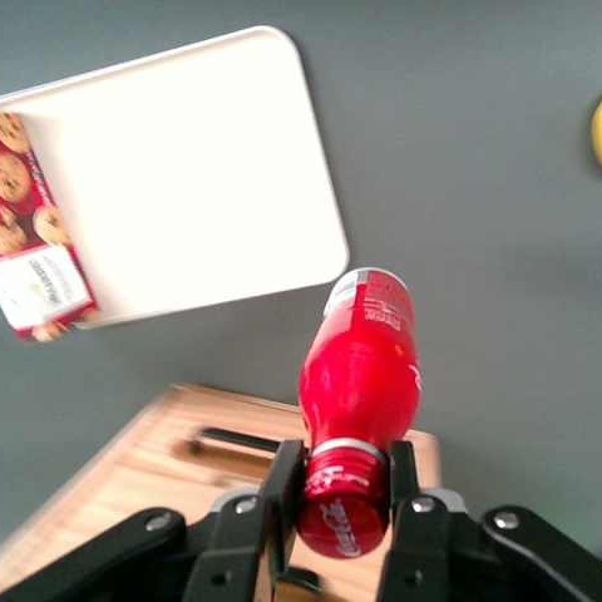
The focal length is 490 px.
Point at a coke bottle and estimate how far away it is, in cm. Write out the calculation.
Location: (360, 376)
Edge pixels: (302, 412), (414, 413)
Apparent span = sqrt((414 - 302)^2 + (413 - 412)^2) = 112 px
Actual span: about 4.3 cm
Distance = focal length * actual span / apparent span = 490 * 4.3 / 112 = 18.8 cm
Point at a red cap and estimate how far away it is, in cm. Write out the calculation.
Location: (344, 519)
Edge pixels: (336, 556), (355, 449)
Apparent span = sqrt((355 - 336)^2 + (556 - 449)^2) = 109 px
Actual span: about 3.1 cm
Distance = focal length * actual span / apparent span = 490 * 3.1 / 109 = 13.9 cm
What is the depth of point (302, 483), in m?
0.143
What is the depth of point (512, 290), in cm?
54.1
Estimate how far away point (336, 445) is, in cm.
14.7
